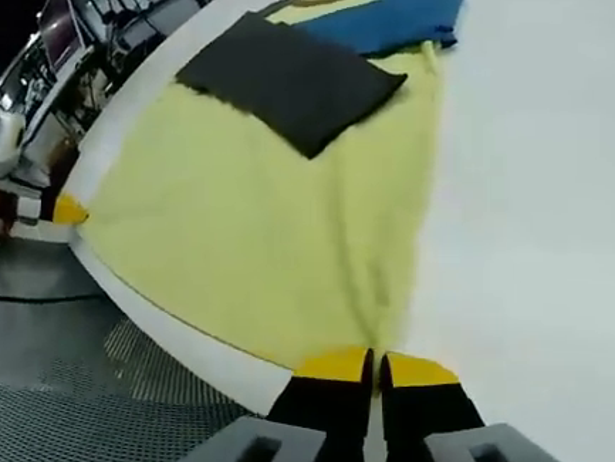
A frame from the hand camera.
The estimated depth of pixel (567, 184) from the camera is 13 cm.
The camera is separated from pixel (357, 316) by 13 cm.
Pixel (344, 383) sits 9 cm from the camera.
Relative to the camera, pixel (543, 175) sits at a depth of 13 cm.
